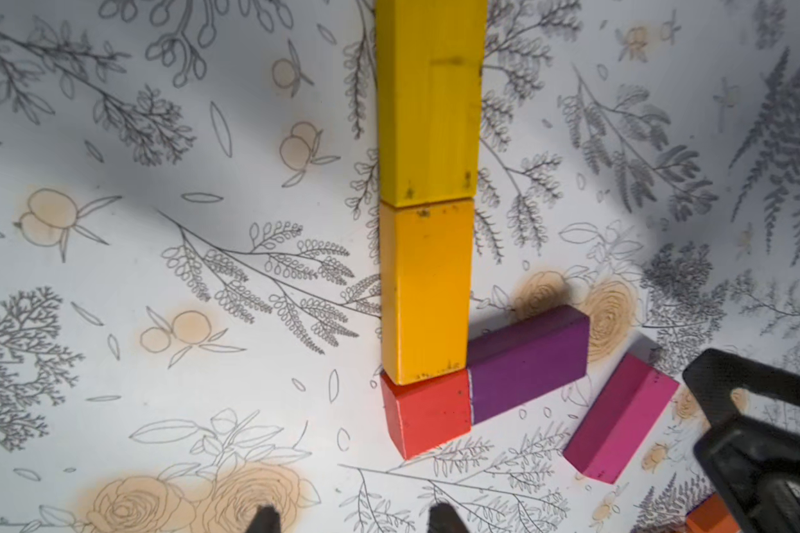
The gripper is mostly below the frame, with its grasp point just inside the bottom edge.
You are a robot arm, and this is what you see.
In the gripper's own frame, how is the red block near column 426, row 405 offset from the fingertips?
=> Right by 2.9 centimetres, then down by 2.4 centimetres, then forward by 6.2 centimetres
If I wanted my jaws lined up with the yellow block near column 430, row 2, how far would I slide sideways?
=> Right by 2.1 centimetres
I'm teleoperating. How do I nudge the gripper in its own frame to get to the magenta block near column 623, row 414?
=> Right by 13.0 centimetres, then down by 5.9 centimetres, then forward by 9.5 centimetres
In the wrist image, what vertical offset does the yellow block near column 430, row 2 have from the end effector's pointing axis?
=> Up by 9.8 centimetres
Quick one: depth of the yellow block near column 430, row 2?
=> Approximately 11.5 centimetres
